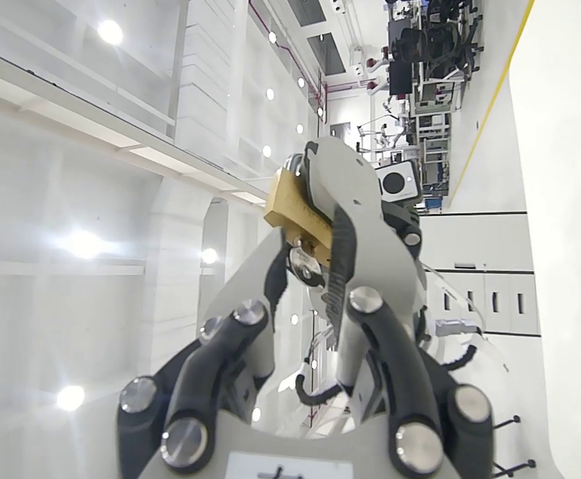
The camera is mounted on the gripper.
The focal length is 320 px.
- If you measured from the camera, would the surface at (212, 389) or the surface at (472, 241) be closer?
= surface at (212, 389)
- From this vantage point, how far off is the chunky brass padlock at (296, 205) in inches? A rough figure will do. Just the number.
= 6
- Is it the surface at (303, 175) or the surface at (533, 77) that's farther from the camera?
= surface at (533, 77)
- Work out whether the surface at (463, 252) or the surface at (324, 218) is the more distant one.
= surface at (463, 252)
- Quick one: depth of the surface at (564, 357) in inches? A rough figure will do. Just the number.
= 15
